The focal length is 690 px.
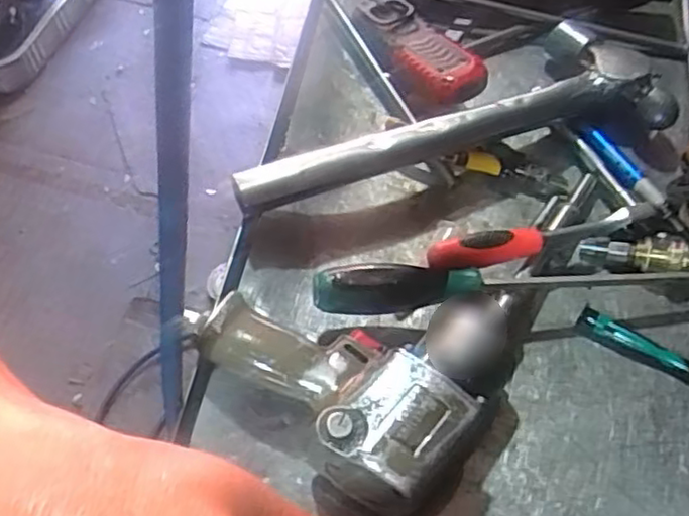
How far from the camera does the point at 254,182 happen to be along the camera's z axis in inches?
19.35

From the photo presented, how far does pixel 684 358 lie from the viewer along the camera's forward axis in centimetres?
49.8

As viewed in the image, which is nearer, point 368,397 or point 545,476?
point 368,397

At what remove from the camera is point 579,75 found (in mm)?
597

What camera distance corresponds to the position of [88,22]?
1868mm

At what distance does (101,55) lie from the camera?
1820mm

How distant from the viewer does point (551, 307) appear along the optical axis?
52.0 cm

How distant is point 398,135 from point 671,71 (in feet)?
1.004

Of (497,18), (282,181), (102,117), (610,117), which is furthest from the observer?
(102,117)

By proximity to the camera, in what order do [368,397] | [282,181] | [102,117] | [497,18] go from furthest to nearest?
[102,117], [497,18], [282,181], [368,397]

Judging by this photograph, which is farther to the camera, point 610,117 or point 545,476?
point 610,117

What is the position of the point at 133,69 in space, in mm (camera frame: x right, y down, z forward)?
(-550, -494, 1804)

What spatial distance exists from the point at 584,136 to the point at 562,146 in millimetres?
22

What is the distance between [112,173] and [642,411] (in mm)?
1377

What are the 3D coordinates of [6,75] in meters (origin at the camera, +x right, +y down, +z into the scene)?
(-0.842, -0.456, 1.717)

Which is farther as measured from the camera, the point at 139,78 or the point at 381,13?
the point at 139,78

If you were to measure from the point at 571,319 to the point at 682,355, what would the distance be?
0.079 metres

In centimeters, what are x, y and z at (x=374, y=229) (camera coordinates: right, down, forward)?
(2.4, -2.3, 55.8)

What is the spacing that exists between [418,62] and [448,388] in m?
0.299

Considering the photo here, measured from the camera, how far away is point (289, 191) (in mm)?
501

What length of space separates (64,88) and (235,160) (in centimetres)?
51.9

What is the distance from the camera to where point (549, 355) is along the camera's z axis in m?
0.505

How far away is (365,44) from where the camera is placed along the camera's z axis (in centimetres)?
62.5
